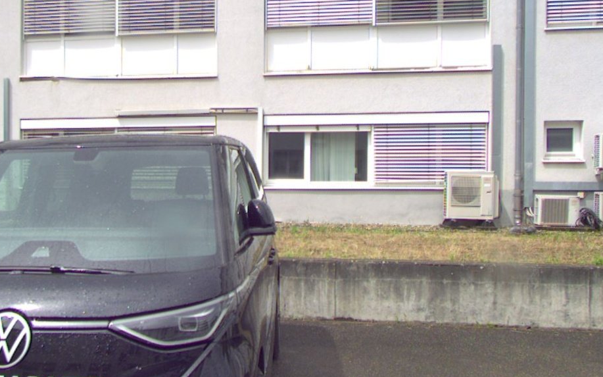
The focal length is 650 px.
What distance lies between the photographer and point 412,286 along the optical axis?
7.70 metres

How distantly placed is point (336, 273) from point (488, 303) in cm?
167

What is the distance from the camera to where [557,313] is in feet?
25.4

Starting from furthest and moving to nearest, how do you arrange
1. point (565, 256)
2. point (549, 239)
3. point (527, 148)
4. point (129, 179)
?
point (527, 148) → point (549, 239) → point (565, 256) → point (129, 179)

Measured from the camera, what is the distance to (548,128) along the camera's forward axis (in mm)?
13314

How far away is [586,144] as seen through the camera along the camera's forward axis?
43.4 feet

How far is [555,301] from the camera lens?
7.74 meters

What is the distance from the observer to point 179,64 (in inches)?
526

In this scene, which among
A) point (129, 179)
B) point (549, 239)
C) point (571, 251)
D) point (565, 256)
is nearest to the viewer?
point (129, 179)

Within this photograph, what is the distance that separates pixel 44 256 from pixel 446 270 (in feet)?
18.5

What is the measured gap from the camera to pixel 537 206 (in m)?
13.2

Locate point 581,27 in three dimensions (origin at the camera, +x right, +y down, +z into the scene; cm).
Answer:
(502, -285, 1316)

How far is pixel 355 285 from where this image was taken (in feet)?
25.4

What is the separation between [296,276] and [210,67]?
6.82 meters

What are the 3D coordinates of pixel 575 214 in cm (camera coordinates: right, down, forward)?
(475, 45, 1271)

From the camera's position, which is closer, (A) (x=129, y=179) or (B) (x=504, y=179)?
(A) (x=129, y=179)

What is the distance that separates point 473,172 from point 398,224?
160 centimetres

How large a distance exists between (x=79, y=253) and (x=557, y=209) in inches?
448

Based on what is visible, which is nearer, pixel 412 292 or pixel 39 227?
pixel 39 227

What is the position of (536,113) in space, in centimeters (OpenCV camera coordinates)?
(425, -133, 1310)

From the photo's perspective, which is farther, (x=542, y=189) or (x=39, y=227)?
(x=542, y=189)

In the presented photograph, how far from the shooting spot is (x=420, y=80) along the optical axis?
43.3 ft

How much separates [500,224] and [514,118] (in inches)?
81.3
